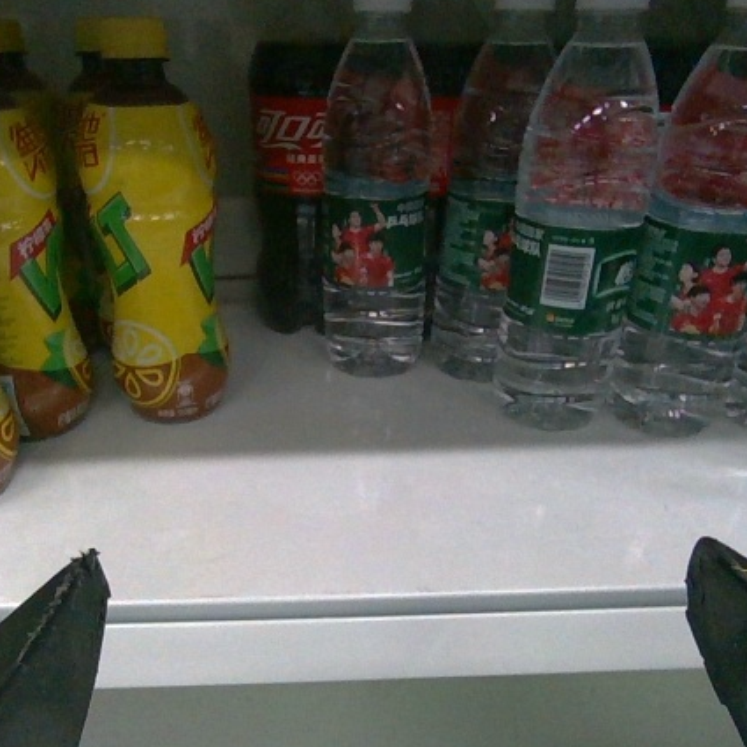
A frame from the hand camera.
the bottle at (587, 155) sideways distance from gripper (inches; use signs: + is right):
+4.4
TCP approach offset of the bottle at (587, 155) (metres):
0.271
